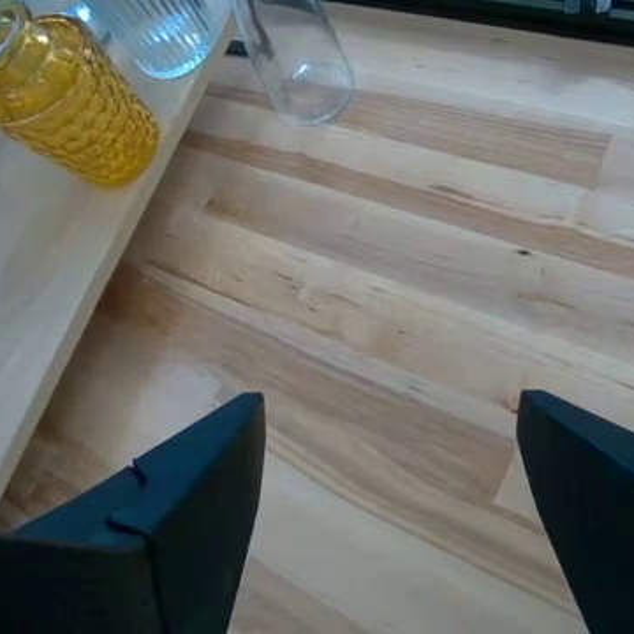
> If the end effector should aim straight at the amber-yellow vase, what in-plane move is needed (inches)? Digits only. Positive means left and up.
(6.2, 2.4)
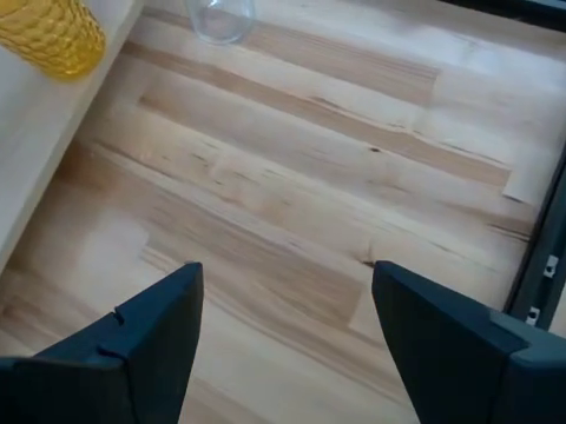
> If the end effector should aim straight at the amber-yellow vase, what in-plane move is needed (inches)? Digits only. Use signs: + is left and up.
(6.1, 3.2)
